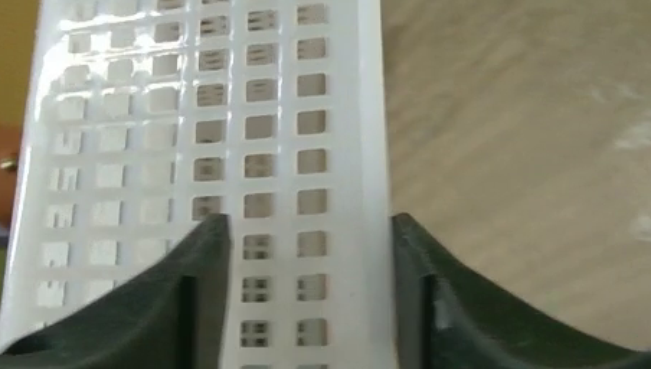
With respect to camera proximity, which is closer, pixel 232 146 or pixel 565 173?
pixel 232 146

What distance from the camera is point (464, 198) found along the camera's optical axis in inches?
13.26

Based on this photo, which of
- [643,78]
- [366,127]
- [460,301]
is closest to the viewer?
[460,301]

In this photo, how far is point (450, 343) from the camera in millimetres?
87

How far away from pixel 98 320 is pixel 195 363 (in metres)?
0.026

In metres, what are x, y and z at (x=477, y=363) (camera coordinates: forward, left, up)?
(0.073, -0.018, -0.021)

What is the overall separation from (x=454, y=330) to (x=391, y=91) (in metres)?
0.331

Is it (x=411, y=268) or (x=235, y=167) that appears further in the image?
(x=235, y=167)

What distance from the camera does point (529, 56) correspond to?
1.004 feet

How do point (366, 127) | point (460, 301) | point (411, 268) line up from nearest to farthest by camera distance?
point (460, 301) → point (411, 268) → point (366, 127)

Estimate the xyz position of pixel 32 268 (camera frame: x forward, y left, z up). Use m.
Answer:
(0.157, 0.074, -0.021)

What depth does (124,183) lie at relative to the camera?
156 mm

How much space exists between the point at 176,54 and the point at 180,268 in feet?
0.245

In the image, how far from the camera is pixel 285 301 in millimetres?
143

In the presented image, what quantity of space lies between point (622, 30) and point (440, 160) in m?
0.123

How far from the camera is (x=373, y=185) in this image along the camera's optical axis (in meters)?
0.145

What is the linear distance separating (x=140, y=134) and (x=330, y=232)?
56 mm

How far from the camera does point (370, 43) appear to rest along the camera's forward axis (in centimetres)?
15.2

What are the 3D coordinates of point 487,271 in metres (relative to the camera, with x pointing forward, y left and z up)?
(0.318, -0.082, -0.044)

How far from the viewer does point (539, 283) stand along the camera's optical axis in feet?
0.951

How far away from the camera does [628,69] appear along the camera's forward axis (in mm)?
259
